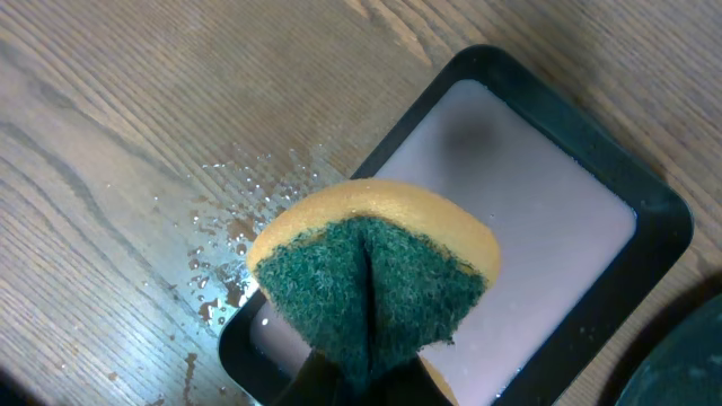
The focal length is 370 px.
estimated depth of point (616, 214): 26.2 centimeters
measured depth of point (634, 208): 25.8 centimeters
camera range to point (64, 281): 27.3 centimeters
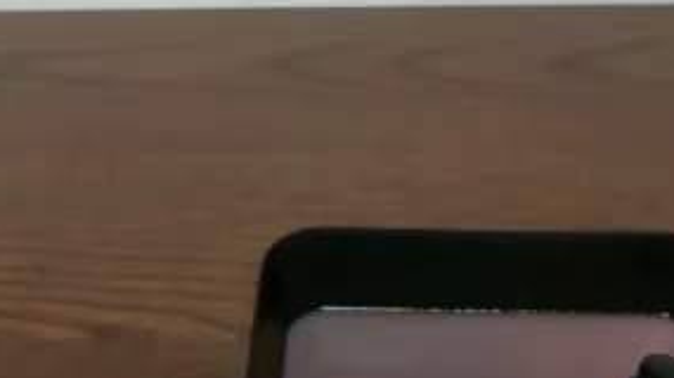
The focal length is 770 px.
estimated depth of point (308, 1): 59.6 centimeters
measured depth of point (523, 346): 31.8 centimeters
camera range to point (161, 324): 32.9 centimeters
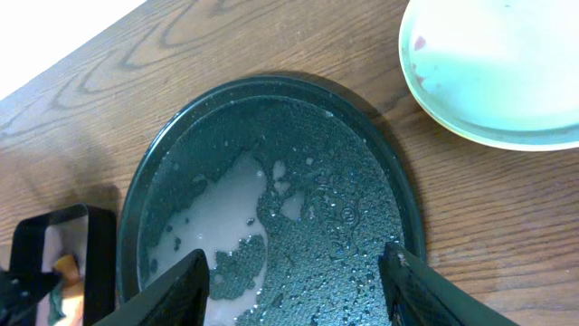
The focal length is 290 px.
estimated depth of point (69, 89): 54.2 centimeters
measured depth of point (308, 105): 31.0 centimeters
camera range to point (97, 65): 51.6 centimeters
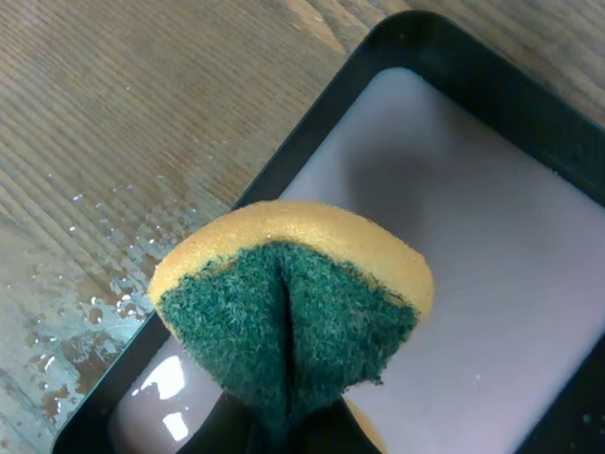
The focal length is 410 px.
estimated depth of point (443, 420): 20.7 centimeters
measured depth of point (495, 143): 21.6 centimeters
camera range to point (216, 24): 22.5 centimeters
